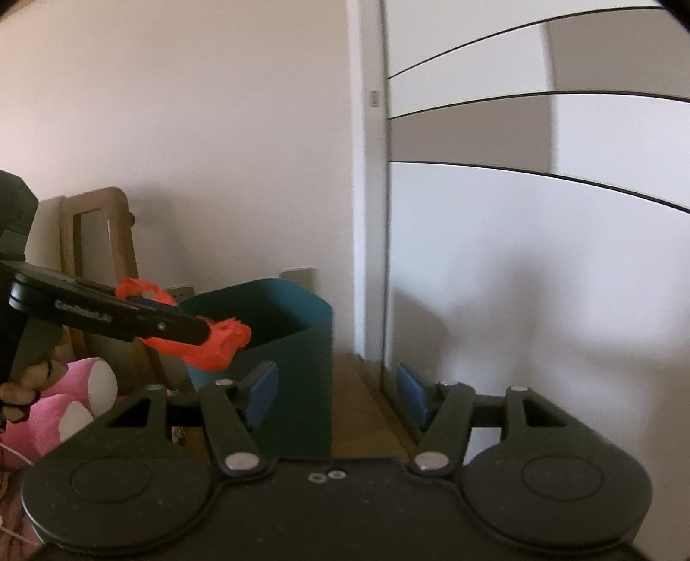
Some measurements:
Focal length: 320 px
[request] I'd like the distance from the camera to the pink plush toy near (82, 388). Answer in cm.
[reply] 41.8 cm
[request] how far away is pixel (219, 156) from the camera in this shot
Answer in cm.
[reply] 59.7 cm
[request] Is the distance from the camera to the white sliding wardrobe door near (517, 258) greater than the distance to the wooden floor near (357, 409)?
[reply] no
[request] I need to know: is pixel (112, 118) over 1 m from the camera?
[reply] no
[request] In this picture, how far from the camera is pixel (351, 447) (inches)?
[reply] 22.8 in
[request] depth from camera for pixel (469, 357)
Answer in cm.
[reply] 50.5 cm
